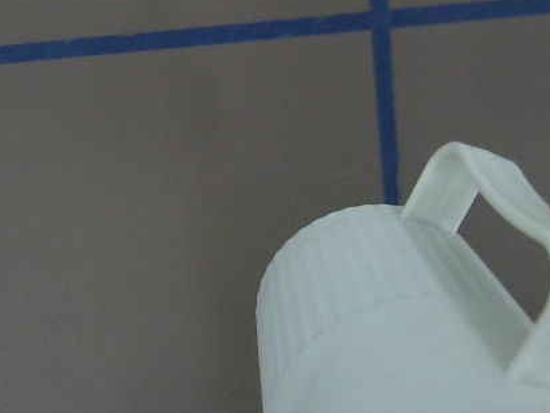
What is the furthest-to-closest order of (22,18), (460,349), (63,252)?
(63,252) → (22,18) → (460,349)

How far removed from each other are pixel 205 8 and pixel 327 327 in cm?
21.9

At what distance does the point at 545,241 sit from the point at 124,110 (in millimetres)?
243

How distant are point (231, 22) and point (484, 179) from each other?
19.2 centimetres

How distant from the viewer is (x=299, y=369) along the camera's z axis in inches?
6.01

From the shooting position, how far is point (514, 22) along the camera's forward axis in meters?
0.33

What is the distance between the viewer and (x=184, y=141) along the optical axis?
1.103 feet

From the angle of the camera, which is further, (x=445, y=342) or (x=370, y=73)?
(x=370, y=73)

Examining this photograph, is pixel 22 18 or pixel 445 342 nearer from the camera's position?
pixel 445 342

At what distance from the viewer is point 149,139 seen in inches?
13.20

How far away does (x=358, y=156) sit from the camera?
34.2cm

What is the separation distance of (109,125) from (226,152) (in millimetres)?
65

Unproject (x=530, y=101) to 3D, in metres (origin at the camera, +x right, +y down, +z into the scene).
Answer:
(0.135, -0.056, 0.339)

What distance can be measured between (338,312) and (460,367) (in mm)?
32

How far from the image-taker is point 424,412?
0.12 m

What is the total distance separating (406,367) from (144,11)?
0.817 feet

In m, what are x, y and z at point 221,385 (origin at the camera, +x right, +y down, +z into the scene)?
(-0.032, 0.104, 0.372)

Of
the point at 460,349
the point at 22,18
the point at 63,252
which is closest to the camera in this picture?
the point at 460,349

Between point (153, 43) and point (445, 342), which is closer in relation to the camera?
point (445, 342)

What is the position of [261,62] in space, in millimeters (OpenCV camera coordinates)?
(-7, -76, 328)

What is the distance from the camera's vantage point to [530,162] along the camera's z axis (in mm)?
347

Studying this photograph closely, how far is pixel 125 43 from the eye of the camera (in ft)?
1.06

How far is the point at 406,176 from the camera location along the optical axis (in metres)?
0.35
